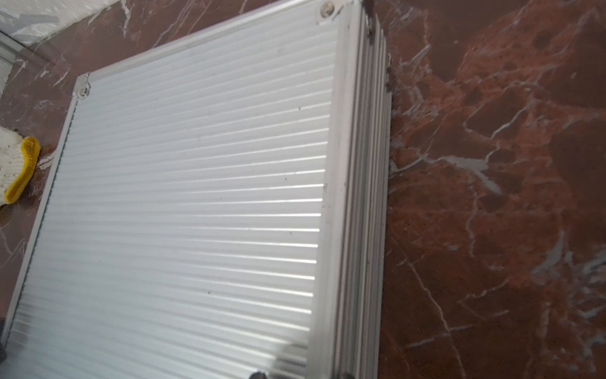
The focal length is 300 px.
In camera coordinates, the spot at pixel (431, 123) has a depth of 0.16 m.
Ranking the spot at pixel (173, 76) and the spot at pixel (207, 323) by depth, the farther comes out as the spot at pixel (173, 76).
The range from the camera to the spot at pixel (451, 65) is 0.17 m.
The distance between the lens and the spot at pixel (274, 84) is 0.13 m.
